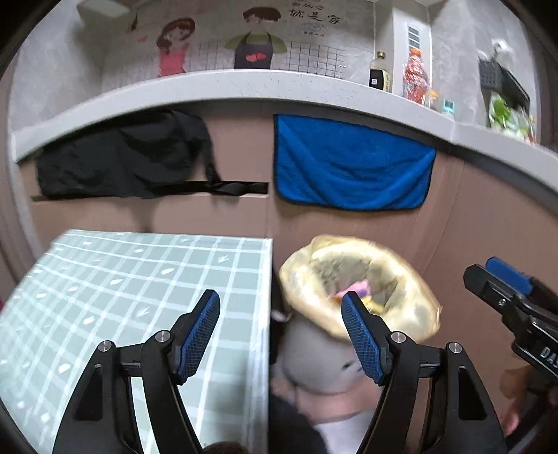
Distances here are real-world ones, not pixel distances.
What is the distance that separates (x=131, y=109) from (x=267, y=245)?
1.317 feet

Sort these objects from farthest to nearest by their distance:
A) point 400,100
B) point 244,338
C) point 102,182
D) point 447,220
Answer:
point 447,220, point 102,182, point 400,100, point 244,338

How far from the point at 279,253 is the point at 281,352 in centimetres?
24.0

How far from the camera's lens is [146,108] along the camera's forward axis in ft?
0.97

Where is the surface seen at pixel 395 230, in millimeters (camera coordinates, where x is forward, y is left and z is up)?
(470, -283, 15)

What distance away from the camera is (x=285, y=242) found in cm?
47.3

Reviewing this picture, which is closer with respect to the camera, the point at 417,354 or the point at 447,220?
the point at 417,354

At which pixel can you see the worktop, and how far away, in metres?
(140, 300), 0.279 metres

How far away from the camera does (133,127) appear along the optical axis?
0.32 meters

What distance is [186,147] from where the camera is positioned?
0.35 m

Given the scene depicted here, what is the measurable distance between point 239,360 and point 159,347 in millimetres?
194

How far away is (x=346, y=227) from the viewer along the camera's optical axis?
0.46 meters

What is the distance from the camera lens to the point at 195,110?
0.33 meters

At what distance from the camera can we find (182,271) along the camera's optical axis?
0.35 m

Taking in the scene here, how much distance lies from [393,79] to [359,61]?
23.9 cm

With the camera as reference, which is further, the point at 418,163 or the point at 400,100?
the point at 418,163

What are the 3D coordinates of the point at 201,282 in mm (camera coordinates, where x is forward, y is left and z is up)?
(336, 131, -77)

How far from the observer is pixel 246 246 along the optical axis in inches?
16.97
